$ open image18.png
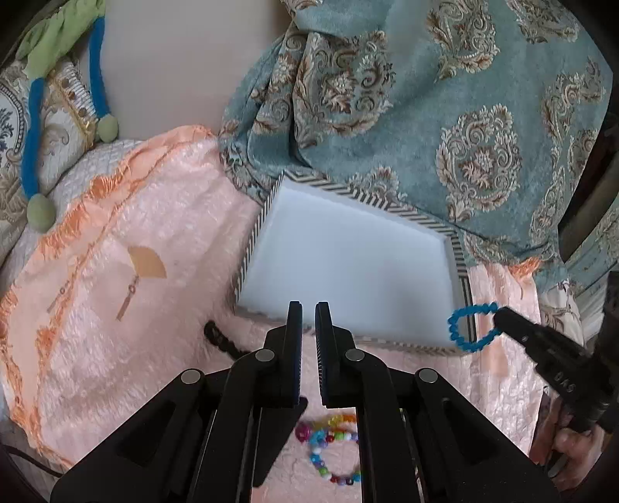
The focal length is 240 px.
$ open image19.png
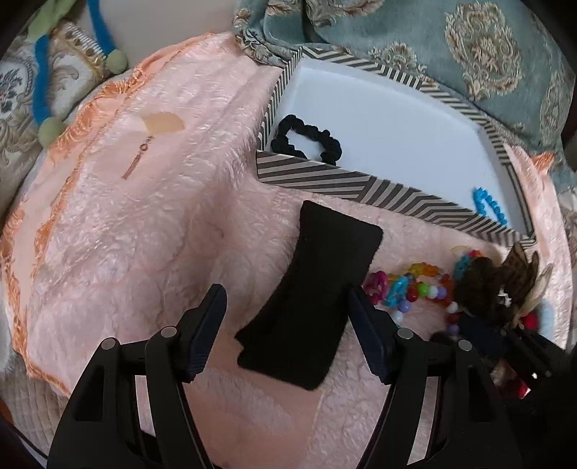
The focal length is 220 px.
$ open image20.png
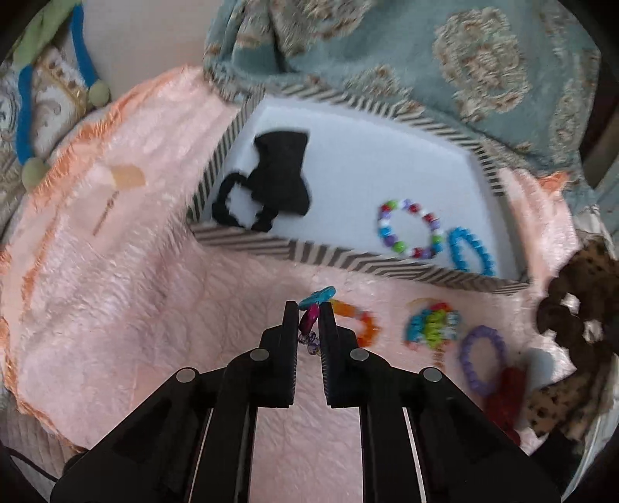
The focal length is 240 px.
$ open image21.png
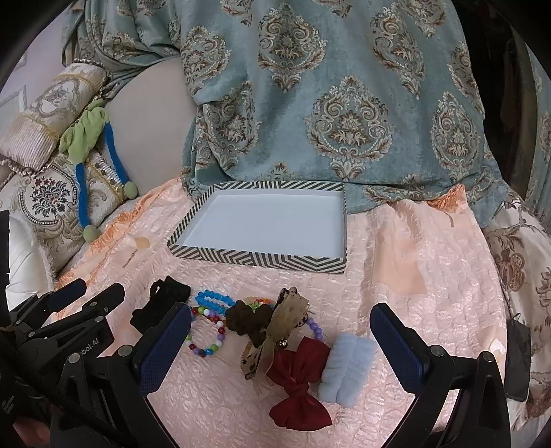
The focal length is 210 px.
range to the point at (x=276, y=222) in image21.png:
17 inches
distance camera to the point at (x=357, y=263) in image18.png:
13 inches
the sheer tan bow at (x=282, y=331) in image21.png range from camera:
8 inches
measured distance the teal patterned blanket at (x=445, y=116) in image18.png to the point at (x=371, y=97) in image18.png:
5 inches
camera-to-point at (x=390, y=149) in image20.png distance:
10 inches
